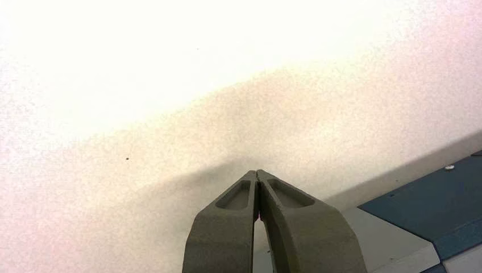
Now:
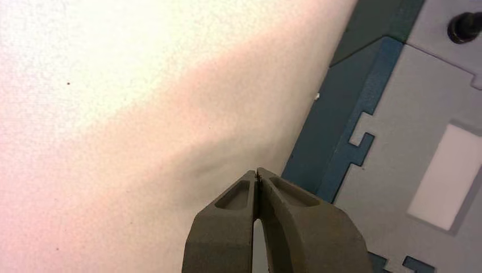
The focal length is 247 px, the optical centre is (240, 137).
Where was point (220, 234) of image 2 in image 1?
on the gripper
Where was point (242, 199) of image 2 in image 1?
on the gripper
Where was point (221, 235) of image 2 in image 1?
on the gripper
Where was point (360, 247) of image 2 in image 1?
on the gripper
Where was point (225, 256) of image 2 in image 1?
on the gripper
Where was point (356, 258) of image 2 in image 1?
on the gripper
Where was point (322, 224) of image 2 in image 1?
on the gripper
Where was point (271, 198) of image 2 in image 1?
on the gripper
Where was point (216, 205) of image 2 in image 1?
on the gripper
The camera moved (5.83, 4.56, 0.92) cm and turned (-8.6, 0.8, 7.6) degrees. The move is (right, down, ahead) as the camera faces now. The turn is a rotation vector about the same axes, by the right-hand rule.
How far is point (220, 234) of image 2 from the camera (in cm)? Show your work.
Same point in image 1: it moves with the camera, so can't triangulate
Depth: about 7.4 cm
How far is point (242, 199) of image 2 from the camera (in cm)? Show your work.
Same point in image 1: it moves with the camera, so can't triangulate
Depth: about 9.8 cm
